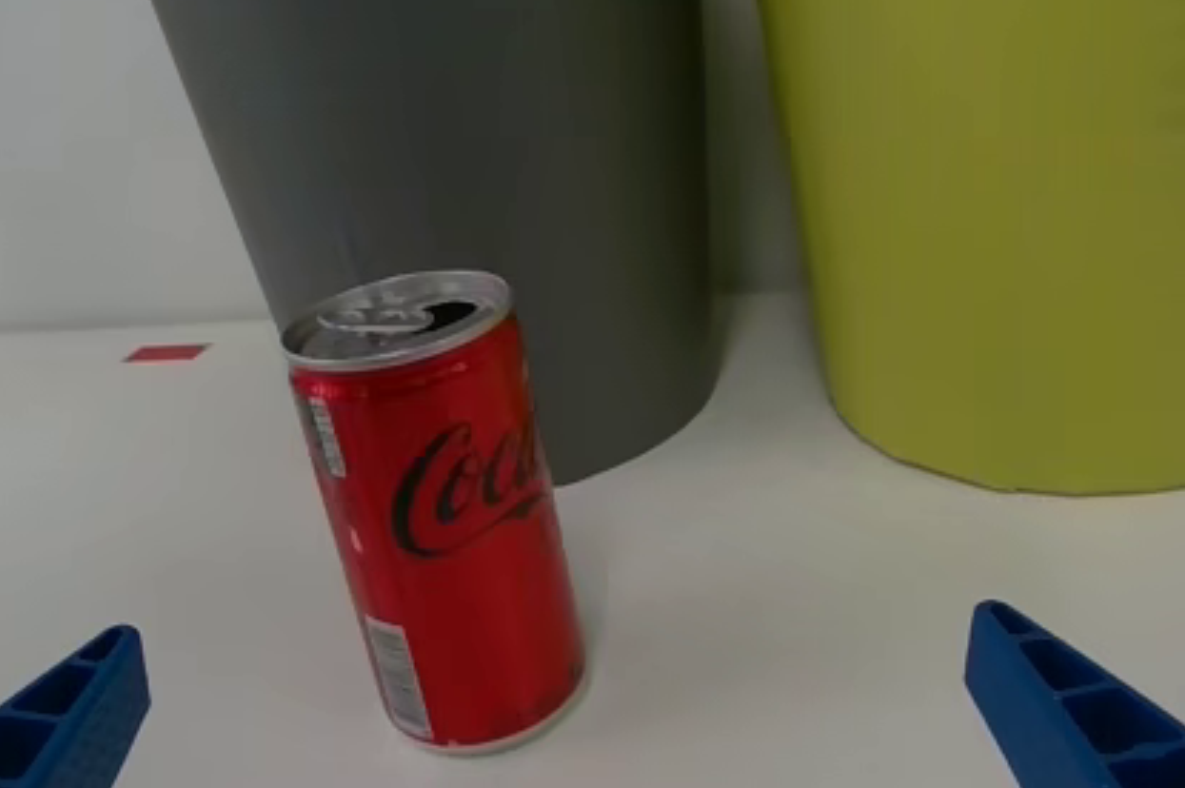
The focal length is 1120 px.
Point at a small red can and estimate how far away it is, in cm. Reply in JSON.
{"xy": [435, 515], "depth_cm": 23.6}
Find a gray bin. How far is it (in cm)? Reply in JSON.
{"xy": [435, 35], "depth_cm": 31.2}
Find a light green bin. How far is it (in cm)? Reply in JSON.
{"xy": [1020, 7], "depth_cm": 26.6}
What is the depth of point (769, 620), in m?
0.293
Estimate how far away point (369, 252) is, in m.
0.345
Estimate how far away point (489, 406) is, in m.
0.236
